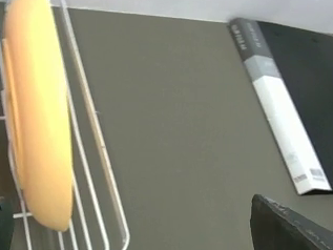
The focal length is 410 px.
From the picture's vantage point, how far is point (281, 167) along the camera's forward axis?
56.5 centimetres

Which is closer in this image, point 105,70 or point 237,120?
point 105,70

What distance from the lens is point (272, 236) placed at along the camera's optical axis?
0.413 ft

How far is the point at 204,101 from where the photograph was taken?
0.58 meters

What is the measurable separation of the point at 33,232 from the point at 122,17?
1.176ft

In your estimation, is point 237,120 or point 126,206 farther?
point 237,120

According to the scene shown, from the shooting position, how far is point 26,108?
0.24m

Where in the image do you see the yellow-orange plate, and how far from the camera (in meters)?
(43, 101), 0.238 meters

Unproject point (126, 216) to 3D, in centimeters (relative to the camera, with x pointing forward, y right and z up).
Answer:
(43.1, -4.3, -9.8)

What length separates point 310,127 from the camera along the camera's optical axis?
0.61m

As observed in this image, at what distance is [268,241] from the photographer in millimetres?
130

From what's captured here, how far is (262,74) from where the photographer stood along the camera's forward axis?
63.9cm

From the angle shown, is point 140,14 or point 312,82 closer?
point 140,14

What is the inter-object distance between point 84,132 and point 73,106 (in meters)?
0.04

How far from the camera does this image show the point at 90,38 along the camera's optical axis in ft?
1.85

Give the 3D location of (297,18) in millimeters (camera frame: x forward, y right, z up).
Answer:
(763, 230, 187)

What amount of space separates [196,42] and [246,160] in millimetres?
208

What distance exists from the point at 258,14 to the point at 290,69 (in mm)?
116
